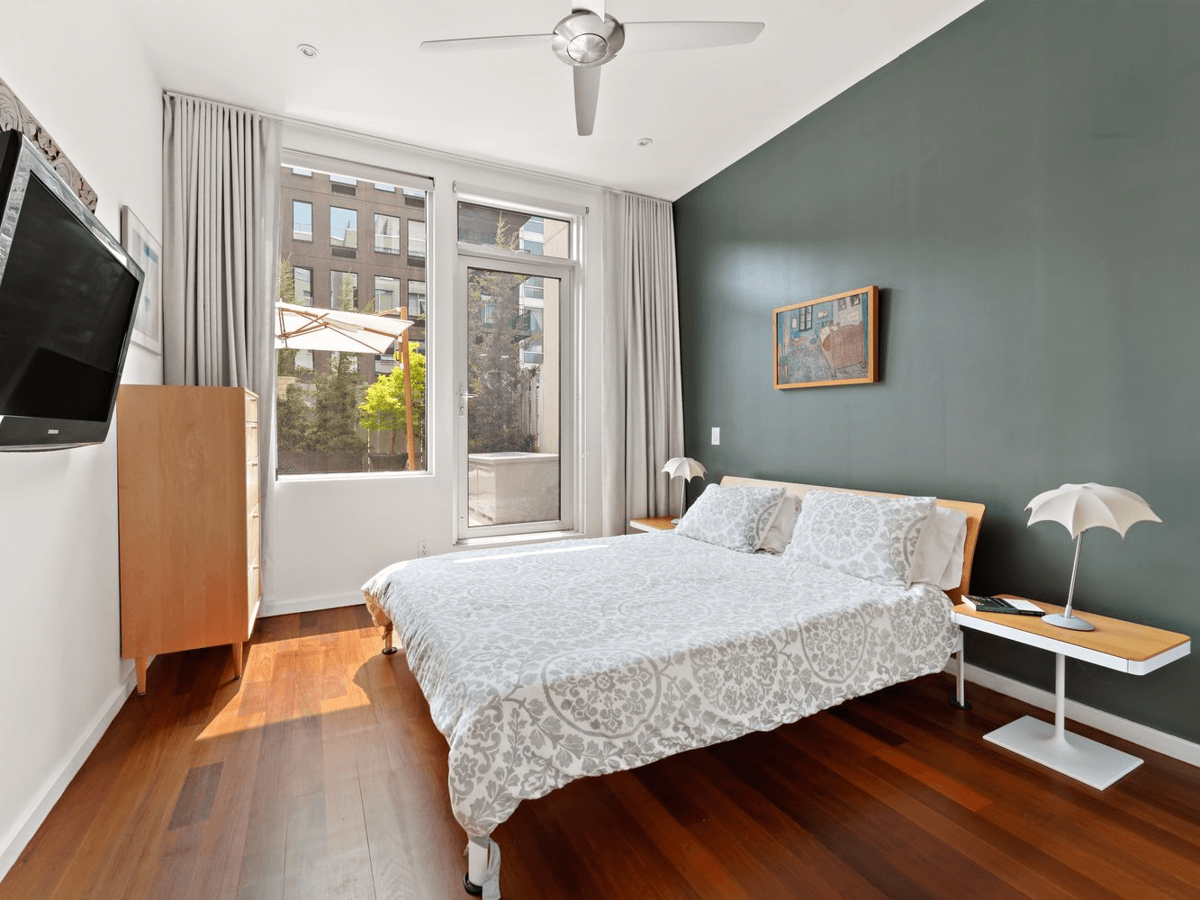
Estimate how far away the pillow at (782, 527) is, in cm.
308.8
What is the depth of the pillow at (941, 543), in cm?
243.2
